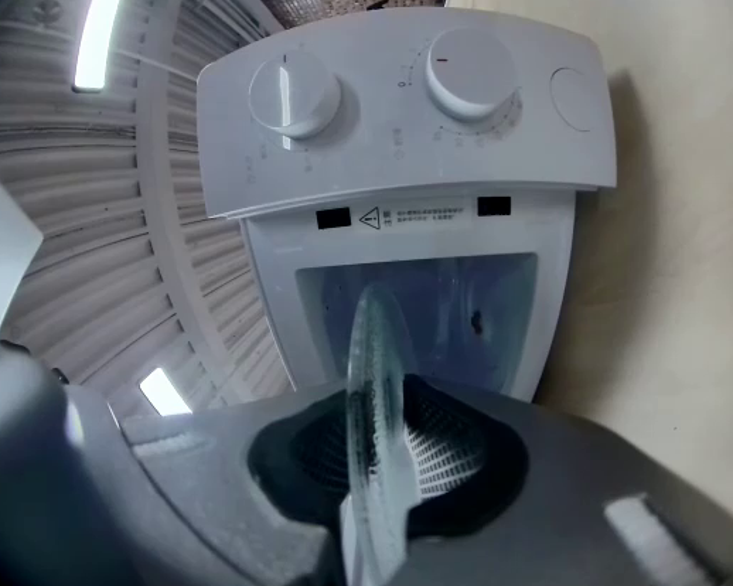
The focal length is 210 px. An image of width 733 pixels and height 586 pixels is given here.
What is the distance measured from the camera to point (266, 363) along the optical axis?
8.891ft

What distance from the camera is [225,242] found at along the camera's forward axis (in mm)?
2114

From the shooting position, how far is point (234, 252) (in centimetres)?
225.1

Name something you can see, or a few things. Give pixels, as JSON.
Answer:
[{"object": "open microwave", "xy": [415, 130]}, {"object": "desk", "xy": [705, 272]}, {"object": "turntable plate", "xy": [365, 334]}]

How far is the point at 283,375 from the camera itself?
9.952 ft

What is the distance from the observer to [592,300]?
0.114m

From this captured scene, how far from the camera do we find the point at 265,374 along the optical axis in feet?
8.713

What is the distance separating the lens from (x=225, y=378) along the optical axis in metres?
1.771
